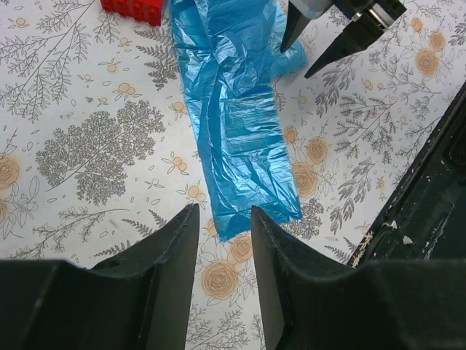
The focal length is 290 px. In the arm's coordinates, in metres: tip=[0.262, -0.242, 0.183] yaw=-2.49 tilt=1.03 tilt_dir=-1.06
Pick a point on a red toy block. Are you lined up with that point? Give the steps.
Red toy block: at (151, 11)
Where the gripper would land if lowered straight down: (190, 214)
Gap right in the image ≈ -0.050 m
Gap up in the image ≈ 0.205 m
Image right, in the arm's axes = (cos(yaw), sin(yaw)) = (cos(-2.49), sin(-2.49)) = (-0.795, -0.606)
Image up, in the arm's axes = (-sin(yaw), cos(yaw)) = (0.606, -0.795)
Move = gap right × image right + gap up × image up = -0.050 × (-0.795, -0.606) + 0.205 × (0.606, -0.795) = (0.164, -0.133) m
Target = tip + move = (0.262, -0.242) + (0.164, -0.133) = (0.426, -0.375) m
Length of the move = √(0.164² + (-0.133)²) = 0.211 m
Lined up (within 0.02 m)? 0.211 ≥ 0.02, so no
